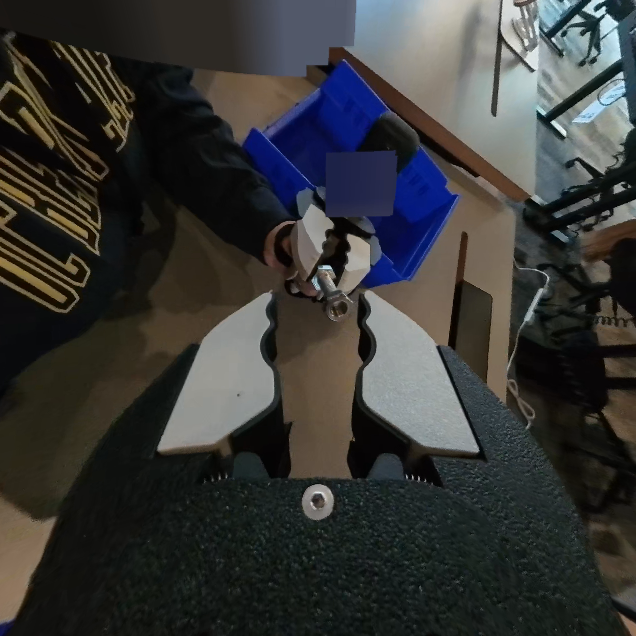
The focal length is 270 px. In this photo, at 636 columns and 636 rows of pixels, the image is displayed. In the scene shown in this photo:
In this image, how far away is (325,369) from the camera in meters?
0.42

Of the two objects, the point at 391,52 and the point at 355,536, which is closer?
the point at 355,536

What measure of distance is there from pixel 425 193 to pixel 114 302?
51.2cm

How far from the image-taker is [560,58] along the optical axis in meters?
2.89

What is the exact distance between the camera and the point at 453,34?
64.7cm

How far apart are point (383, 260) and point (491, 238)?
0.43 m

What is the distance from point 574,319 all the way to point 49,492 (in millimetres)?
2749

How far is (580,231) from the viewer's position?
93.50 inches

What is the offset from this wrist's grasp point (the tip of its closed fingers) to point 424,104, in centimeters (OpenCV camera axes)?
(22.0, -42.9, 40.7)

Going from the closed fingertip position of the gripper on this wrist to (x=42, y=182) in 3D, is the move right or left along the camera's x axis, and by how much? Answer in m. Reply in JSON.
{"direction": "left", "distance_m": 0.197}

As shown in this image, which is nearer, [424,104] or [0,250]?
[0,250]

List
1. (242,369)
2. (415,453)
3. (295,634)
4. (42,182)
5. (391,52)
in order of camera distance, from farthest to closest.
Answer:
(391,52), (42,182), (242,369), (415,453), (295,634)

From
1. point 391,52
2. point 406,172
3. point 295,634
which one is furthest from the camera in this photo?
point 391,52

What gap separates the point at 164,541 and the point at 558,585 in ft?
0.20

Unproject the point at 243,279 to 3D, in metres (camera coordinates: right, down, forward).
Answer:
(-0.108, -0.057, 0.390)

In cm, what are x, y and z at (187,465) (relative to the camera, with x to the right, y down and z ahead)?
(-2.8, 3.2, 5.8)

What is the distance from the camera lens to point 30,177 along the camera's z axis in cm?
18.4

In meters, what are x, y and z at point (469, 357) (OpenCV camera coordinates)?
(0.311, 0.081, 0.546)

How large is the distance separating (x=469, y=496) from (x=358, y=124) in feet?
1.80

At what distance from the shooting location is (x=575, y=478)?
5.706 ft

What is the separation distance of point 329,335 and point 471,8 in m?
0.97

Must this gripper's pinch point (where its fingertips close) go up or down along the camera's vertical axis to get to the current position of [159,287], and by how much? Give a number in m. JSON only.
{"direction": "up", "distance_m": 0.029}

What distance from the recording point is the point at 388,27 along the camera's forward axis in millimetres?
548

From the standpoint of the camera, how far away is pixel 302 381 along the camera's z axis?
399 millimetres

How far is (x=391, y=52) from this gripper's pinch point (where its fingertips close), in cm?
66.9

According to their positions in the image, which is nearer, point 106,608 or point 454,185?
point 106,608

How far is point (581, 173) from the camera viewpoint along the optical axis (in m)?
2.57
